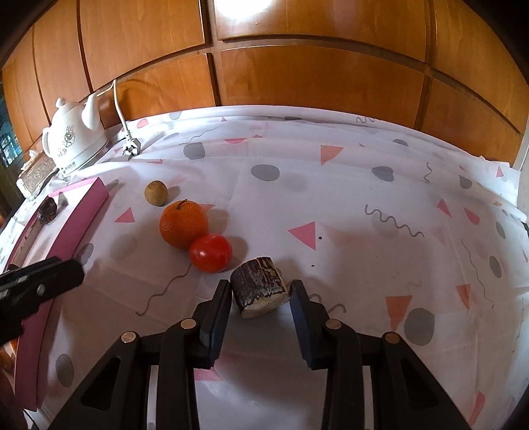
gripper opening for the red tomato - 3.1 centimetres
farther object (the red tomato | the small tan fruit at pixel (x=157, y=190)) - The small tan fruit
